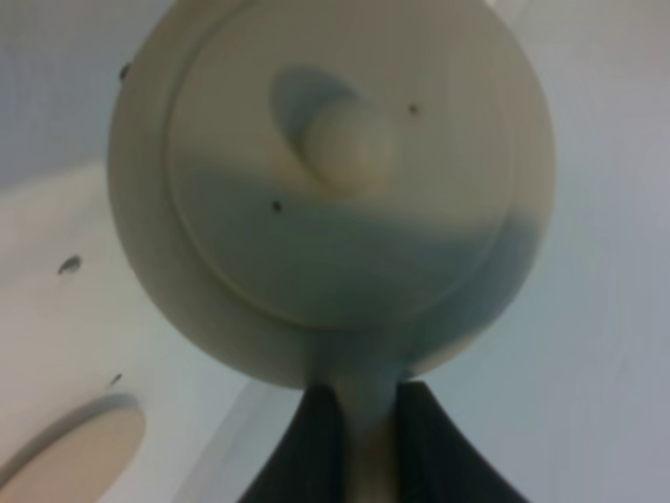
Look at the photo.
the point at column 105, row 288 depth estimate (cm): 27.4
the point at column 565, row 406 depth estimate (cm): 46.7
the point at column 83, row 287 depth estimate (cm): 26.1
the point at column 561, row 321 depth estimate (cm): 46.3
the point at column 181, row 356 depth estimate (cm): 37.4
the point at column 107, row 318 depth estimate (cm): 28.7
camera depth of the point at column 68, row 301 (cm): 25.9
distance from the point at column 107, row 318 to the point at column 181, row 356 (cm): 9.3
